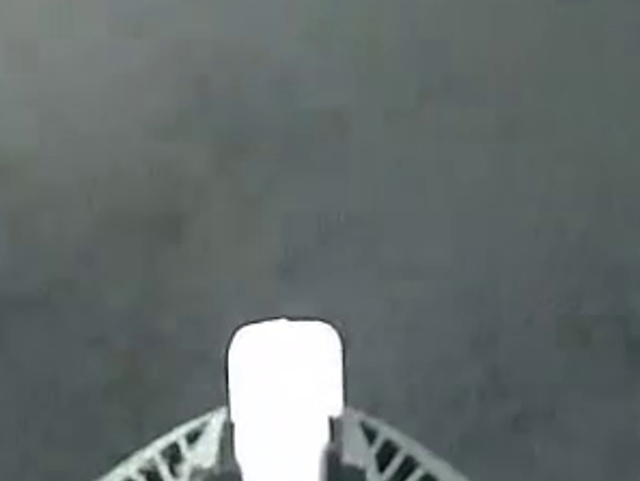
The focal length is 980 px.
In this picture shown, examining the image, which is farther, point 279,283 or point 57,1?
point 57,1

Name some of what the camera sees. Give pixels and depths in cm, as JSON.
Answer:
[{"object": "white black-corded plug", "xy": [287, 374], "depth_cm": 12.4}]

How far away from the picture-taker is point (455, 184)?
28.5 centimetres

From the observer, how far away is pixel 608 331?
9.75 inches

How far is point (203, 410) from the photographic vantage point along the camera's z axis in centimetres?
26.2

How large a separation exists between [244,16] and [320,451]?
251 millimetres

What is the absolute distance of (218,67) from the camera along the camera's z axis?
13.26 inches

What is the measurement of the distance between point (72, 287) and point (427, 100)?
123 millimetres

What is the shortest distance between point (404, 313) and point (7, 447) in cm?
11.5

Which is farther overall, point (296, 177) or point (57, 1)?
point (57, 1)

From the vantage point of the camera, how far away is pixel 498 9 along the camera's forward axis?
32.1cm

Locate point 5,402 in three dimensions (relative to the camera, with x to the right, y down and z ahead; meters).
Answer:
(-0.089, 0.046, 0.279)

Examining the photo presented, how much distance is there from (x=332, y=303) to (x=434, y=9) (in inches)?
4.52

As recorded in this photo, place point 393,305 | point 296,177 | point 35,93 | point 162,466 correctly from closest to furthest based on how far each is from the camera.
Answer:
point 162,466, point 393,305, point 296,177, point 35,93

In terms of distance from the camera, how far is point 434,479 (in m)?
0.111

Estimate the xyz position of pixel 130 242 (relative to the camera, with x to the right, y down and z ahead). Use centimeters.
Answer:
(-5.8, 0.1, 30.2)

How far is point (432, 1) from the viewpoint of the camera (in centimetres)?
33.1

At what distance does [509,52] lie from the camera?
1.014ft
